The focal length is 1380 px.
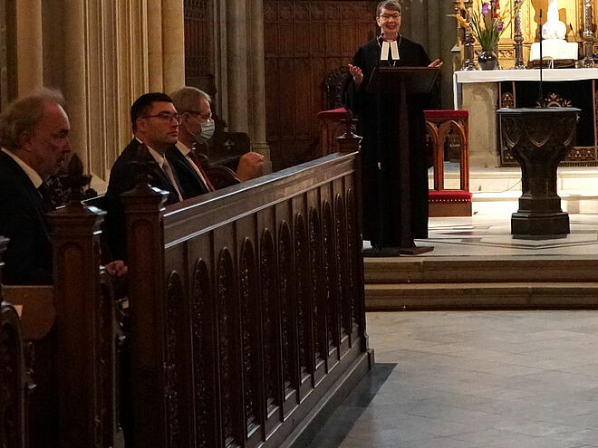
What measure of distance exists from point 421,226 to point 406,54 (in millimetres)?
1016

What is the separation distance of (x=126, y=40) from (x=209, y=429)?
483 cm

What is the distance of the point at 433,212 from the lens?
1034cm

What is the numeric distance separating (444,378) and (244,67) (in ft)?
28.8

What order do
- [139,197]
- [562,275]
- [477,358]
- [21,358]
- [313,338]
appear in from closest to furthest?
[21,358] → [139,197] → [313,338] → [477,358] → [562,275]

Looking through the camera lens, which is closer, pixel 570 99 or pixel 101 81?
pixel 101 81

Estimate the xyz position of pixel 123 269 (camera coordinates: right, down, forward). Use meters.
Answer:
(-0.43, 0.11, 3.36)

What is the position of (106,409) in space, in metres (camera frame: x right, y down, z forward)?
(-0.44, 0.42, 3.14)

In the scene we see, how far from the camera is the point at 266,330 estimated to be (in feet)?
14.6

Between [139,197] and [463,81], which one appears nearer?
[139,197]

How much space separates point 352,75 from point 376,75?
167 millimetres

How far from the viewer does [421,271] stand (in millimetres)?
7776

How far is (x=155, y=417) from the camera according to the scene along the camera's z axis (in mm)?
3327

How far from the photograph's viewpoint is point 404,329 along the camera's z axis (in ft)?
23.2

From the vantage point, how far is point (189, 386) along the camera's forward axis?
140 inches

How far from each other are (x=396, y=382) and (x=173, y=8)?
375 cm

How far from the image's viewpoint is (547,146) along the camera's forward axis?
8.81 metres

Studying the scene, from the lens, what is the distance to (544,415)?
514 cm

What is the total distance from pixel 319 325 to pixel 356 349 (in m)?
0.69

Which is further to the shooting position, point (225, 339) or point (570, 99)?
point (570, 99)

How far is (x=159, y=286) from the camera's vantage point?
3.31 metres

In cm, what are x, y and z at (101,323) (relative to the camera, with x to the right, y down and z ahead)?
(-43, 22, 299)

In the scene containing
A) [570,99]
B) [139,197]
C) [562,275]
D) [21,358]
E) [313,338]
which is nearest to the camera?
[21,358]
